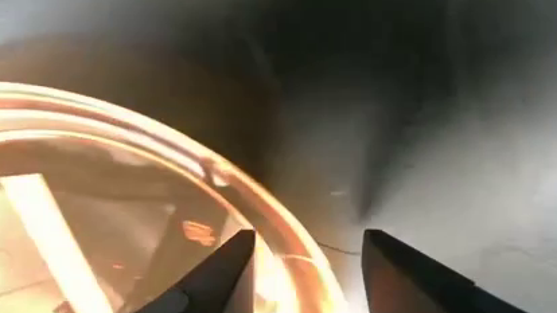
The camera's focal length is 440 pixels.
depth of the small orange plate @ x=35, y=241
12.0 cm
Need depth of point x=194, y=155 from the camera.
10.4 cm
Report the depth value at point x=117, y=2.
8.9 cm
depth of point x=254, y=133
10.3 cm
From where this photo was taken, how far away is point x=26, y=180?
11.0 cm
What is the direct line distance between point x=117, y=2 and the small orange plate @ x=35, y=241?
7.3 cm
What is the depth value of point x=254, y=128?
10.2 cm
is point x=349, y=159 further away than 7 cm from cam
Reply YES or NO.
YES
